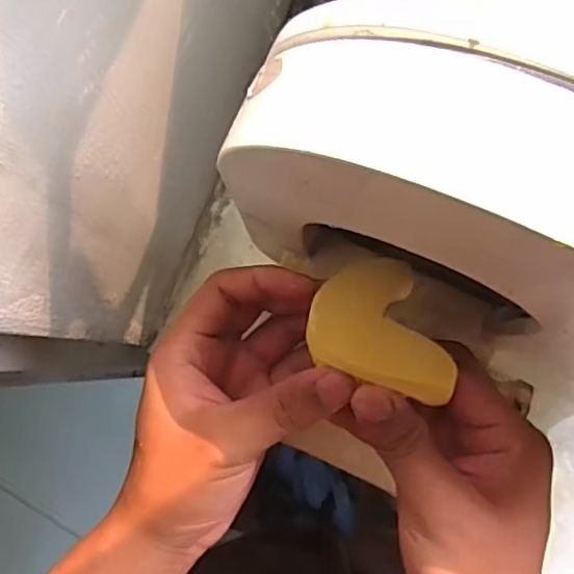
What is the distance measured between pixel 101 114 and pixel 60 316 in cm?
10.9

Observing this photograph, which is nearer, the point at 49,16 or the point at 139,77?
the point at 49,16

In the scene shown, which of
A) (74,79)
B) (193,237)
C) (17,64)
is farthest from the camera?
(193,237)

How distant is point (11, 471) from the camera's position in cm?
121.2

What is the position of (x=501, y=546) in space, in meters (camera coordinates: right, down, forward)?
(0.084, 0.102, 0.239)

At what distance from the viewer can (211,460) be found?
0.819 ft

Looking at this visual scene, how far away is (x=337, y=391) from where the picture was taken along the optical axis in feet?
0.817

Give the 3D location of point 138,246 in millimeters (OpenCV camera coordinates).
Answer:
(-96, -26, 392)

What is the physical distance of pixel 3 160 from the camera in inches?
8.44

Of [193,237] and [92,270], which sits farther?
[193,237]

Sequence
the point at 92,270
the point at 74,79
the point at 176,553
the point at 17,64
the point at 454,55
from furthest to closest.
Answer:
the point at 92,270
the point at 176,553
the point at 74,79
the point at 17,64
the point at 454,55

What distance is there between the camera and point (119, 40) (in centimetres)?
26.1

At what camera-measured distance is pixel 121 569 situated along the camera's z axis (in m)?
0.271

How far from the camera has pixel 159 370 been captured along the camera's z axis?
26.7cm

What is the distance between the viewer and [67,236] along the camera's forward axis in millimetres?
286

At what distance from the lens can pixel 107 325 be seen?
0.395 m

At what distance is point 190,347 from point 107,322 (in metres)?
0.143

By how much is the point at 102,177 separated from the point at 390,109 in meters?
0.180

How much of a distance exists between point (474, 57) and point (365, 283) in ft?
0.410

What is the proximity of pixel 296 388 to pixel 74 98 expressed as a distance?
148 millimetres

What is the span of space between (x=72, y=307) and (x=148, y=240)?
0.300 feet

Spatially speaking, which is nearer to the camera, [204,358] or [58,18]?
[58,18]

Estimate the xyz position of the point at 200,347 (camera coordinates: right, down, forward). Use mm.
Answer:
(-39, 28, 275)
